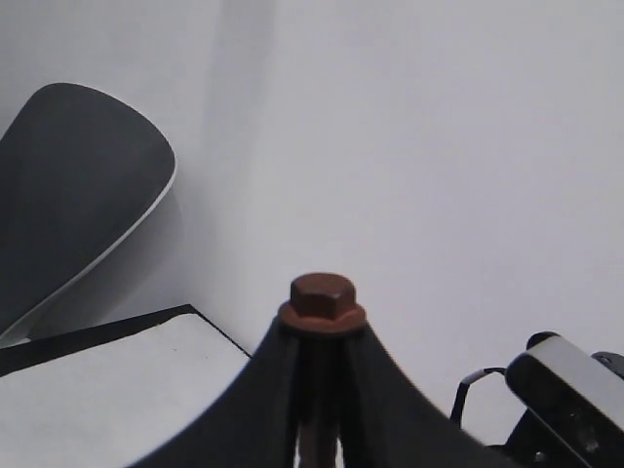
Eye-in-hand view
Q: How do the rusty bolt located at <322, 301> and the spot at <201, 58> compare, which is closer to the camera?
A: the rusty bolt located at <322, 301>
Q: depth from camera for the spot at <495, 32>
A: 64.9 cm
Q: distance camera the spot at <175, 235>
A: 90.2 cm
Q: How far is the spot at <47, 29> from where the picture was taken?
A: 97.9 cm
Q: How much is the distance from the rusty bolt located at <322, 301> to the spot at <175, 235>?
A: 84.3 cm
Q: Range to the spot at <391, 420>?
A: 7.3 cm
